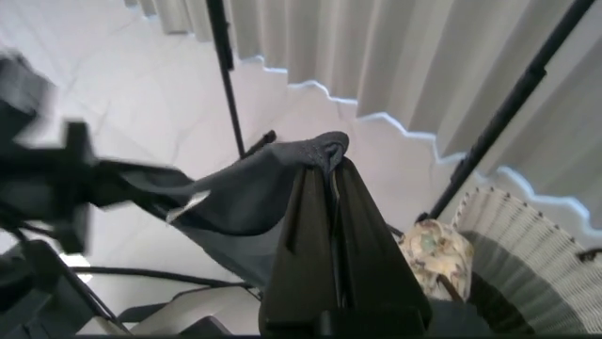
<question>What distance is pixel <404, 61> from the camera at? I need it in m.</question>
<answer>1.198</answer>
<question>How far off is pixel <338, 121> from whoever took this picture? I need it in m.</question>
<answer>1.434</answer>
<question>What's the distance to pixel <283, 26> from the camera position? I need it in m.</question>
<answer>1.464</answer>
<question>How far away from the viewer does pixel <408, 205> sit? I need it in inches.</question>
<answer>45.7</answer>
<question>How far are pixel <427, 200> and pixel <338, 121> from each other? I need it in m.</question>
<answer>0.536</answer>
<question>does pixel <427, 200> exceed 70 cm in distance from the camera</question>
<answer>yes</answer>
